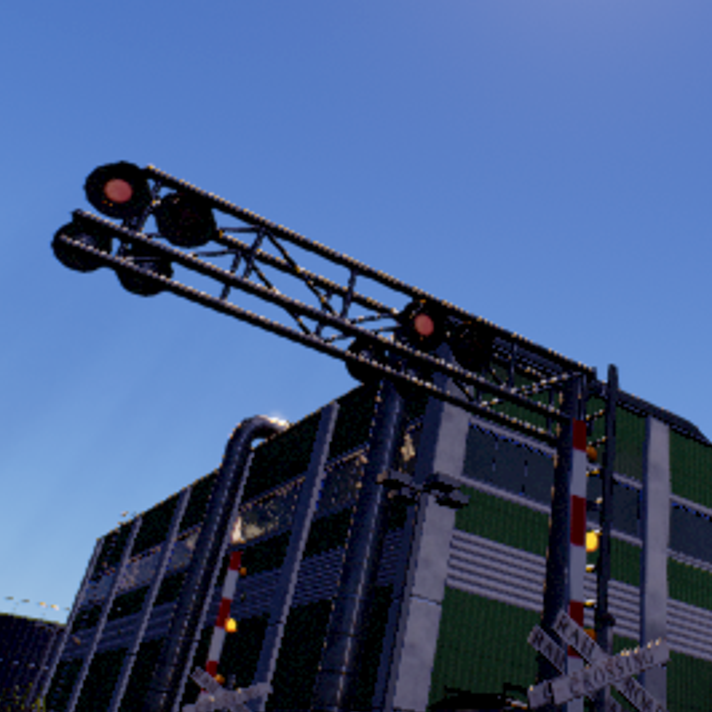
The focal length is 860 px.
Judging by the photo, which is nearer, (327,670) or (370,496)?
(327,670)

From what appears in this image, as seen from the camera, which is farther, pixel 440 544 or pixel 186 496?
pixel 186 496

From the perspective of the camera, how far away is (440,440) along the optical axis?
80.1 feet

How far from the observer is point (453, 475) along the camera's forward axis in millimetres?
24295

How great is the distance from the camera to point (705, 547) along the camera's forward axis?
2837cm

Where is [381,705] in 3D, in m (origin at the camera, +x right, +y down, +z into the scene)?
(0.85, 7.87, 20.87)

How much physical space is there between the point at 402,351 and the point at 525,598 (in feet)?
49.0

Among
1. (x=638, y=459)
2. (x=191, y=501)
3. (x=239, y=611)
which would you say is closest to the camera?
(x=638, y=459)

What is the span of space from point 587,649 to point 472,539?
13832mm

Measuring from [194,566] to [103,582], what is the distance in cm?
2198

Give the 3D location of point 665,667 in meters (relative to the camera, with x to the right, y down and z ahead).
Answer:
(9.32, 9.35, 25.66)

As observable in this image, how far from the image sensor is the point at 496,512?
24.8m

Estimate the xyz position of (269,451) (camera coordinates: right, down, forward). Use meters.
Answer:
(-3.15, 4.02, 37.71)

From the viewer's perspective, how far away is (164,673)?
3403 centimetres

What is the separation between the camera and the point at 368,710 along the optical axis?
22561mm

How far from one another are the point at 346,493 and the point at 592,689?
63.2 ft

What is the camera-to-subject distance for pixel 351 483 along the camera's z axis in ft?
96.0

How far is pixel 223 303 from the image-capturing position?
1169 cm

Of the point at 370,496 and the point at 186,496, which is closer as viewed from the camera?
the point at 370,496

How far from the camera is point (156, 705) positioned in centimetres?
3361

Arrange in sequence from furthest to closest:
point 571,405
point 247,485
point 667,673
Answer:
point 247,485, point 667,673, point 571,405

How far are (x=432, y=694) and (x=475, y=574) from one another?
3094mm

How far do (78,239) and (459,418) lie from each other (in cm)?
1528
